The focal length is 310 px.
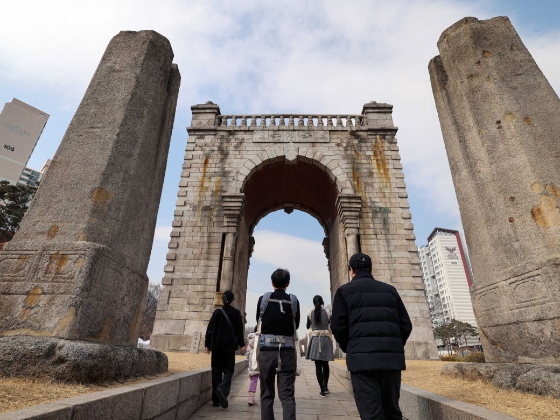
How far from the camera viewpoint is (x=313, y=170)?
13894 millimetres

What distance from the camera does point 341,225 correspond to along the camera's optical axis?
1247 cm

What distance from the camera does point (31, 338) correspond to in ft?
8.35

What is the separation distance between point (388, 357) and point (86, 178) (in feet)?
11.6

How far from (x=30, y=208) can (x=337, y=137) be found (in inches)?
475

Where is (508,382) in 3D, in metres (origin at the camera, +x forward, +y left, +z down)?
(2.96, -2.20, 1.66)

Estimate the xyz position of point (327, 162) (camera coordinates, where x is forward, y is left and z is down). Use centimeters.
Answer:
(1302, -199, -199)

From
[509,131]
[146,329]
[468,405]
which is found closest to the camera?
[468,405]

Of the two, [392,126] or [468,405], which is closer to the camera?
[468,405]

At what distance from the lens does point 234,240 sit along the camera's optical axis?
38.3 feet

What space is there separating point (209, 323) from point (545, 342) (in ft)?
13.6

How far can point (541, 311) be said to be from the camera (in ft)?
9.95

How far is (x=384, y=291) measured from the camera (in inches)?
106

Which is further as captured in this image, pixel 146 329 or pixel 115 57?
pixel 146 329

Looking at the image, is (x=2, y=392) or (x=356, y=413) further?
(x=356, y=413)

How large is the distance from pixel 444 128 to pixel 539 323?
331cm

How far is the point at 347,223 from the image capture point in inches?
465

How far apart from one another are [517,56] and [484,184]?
194cm

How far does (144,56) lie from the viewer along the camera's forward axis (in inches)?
173

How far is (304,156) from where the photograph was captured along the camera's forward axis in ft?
43.2

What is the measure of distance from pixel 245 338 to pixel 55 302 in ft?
41.1

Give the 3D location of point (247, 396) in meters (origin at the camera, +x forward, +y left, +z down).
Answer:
(5.43, 0.57, 3.28)

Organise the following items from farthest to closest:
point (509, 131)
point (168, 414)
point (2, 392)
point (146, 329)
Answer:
point (146, 329) → point (509, 131) → point (168, 414) → point (2, 392)
